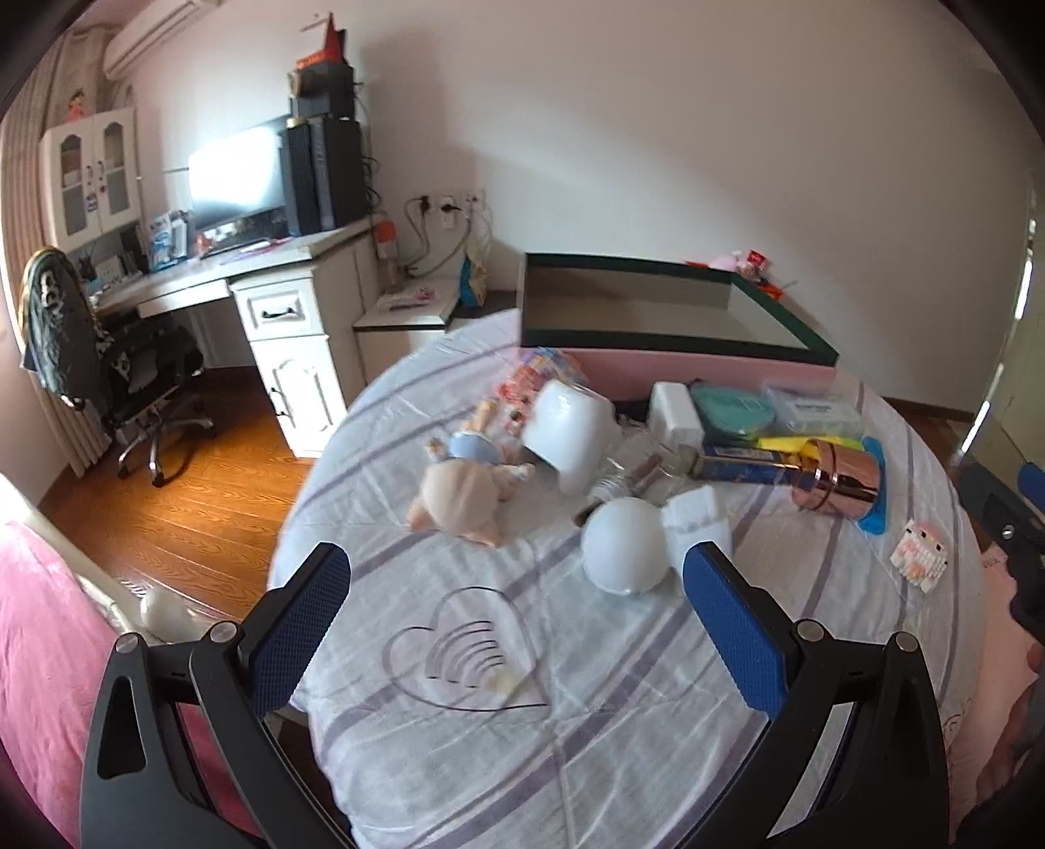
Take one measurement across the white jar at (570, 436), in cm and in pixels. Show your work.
Actual size ~ 5.3 cm
Opposite edges: (530, 411), (607, 460)
Apparent size = sqrt((607 - 530)**2 + (460 - 411)**2) = 91 px
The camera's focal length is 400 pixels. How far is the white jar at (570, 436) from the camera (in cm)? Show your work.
Distance = focal length * actual size / apparent size = 400 * 5.3 / 91 = 23.3 cm
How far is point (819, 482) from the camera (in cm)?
18.9
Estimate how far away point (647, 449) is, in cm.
23.6
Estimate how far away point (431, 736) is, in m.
0.121
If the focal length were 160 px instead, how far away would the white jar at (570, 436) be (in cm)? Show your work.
Distance = focal length * actual size / apparent size = 160 * 5.3 / 91 = 9.3 cm
